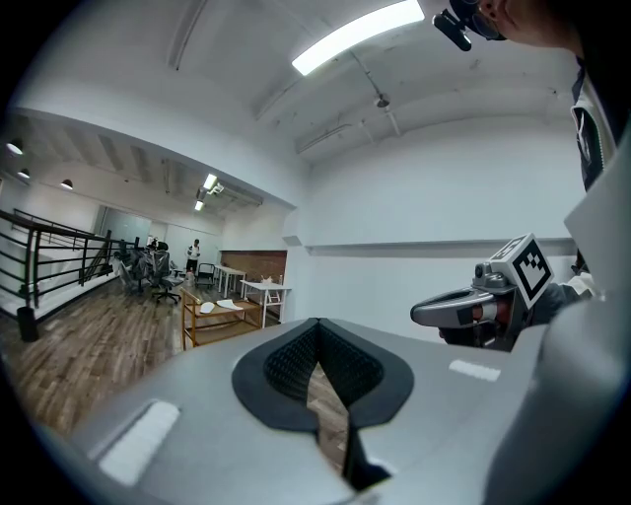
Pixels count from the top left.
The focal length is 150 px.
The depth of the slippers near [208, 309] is 0.99 metres.
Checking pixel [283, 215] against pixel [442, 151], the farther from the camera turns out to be pixel [283, 215].
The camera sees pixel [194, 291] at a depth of 3.51 metres.
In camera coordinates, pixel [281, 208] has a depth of 3.26 metres.
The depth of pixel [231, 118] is 1.55 metres.
